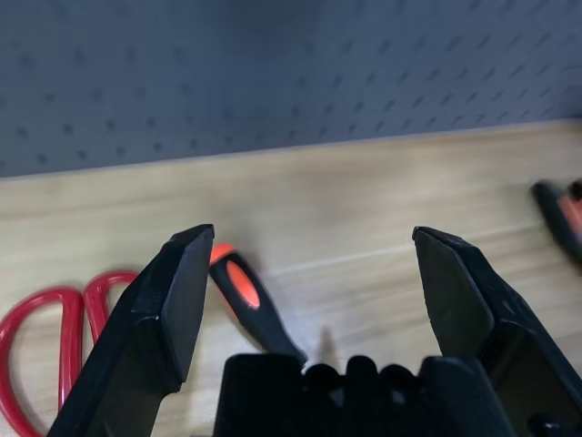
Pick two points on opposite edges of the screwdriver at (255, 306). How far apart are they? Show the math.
True size: about 2.2 cm
Opposite edges: (235, 318), (270, 298)
Size in pixels = sqrt((270 - 235)^2 + (318 - 298)^2) = 40 px
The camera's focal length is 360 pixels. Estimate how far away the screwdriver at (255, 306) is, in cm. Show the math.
Distance = focal length * true size / size in pixels = 360 * 2.2 / 40 = 19.8 cm
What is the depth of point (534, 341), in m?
0.072
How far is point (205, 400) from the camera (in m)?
0.189
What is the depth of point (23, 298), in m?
0.203
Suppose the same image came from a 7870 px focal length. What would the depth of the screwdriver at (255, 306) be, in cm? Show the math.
Distance = focal length * true size / size in pixels = 7870 * 2.2 / 40 = 432.9 cm
